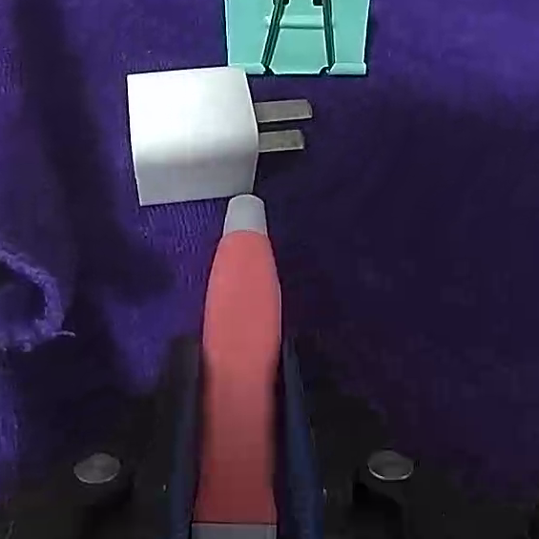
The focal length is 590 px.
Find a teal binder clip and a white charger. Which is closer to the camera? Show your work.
Teal binder clip: pixel (286, 27), depth ≈ 16.3 cm
White charger: pixel (201, 134), depth ≈ 12.9 cm
Comparison: 12.9 < 16.3
Closer: white charger
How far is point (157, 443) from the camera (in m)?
0.084
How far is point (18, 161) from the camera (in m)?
0.119
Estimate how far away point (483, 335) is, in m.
0.135
